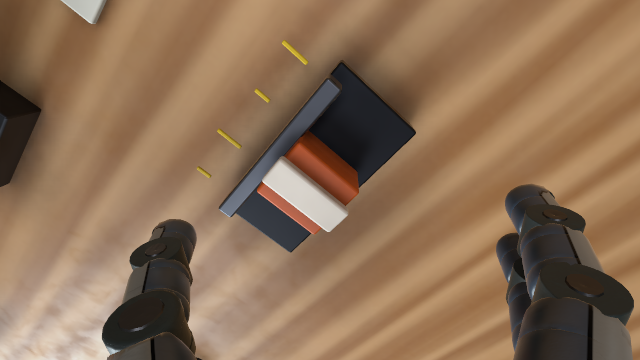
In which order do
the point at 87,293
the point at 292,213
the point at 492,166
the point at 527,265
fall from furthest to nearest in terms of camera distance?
the point at 87,293, the point at 492,166, the point at 292,213, the point at 527,265

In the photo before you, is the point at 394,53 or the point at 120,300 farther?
the point at 120,300

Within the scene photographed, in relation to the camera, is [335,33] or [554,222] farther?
[335,33]

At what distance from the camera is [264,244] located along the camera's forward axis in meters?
0.292

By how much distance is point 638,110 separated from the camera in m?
0.220

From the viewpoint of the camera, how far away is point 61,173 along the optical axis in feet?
0.905

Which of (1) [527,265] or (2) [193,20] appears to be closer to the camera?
(1) [527,265]

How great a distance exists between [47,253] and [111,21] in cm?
24.5

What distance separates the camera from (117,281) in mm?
325

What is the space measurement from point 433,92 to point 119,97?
23.8 centimetres

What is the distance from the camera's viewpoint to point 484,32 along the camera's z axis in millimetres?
207

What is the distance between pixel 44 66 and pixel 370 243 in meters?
0.296

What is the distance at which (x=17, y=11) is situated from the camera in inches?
8.76

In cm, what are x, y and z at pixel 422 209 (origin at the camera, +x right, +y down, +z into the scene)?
(8.7, 2.5, 26.5)

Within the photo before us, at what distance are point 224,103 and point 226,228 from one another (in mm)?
114

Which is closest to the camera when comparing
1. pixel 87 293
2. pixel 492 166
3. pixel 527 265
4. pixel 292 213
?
pixel 527 265

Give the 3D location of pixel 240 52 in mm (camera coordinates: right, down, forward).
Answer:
(-57, -91, 223)

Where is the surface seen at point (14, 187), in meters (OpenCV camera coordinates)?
(-0.279, 0.007, 0.286)

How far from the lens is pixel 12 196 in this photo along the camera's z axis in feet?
0.951

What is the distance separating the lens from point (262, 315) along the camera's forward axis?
13.02 inches

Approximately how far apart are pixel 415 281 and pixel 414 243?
44mm

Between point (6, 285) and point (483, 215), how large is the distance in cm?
49.1

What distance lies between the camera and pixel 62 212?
0.293m
